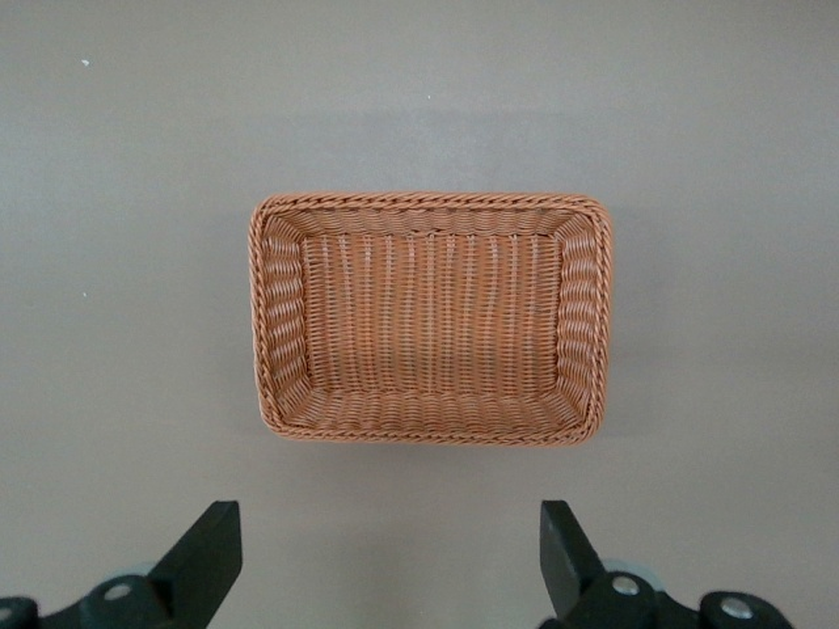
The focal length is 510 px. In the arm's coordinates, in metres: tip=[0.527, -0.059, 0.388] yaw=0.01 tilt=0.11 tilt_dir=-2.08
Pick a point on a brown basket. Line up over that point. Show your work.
Brown basket: pixel (433, 199)
Going straight down, the gripper lands at: (434, 310)
Gap right in the image ≈ 0.002 m
Gap up in the image ≈ 0.114 m
Image right, in the arm's axes = (cos(yaw), sin(yaw)) = (cos(0.01), sin(0.01)) = (1.000, 0.010)
Image up, in the arm's axes = (-sin(yaw), cos(yaw)) = (-0.010, 1.000)
Move = gap right × image right + gap up × image up = 0.002 × (1.000, 0.010) + 0.114 × (-0.010, 1.000) = (0.001, 0.114) m
Goal = tip + move = (0.527, -0.059) + (0.001, 0.114) = (0.528, 0.055) m
Length of the move = √(0.001² + 0.114²) = 0.114 m
Lined up before the move (within 0.02 m)? 0.114 ≥ 0.02, so no
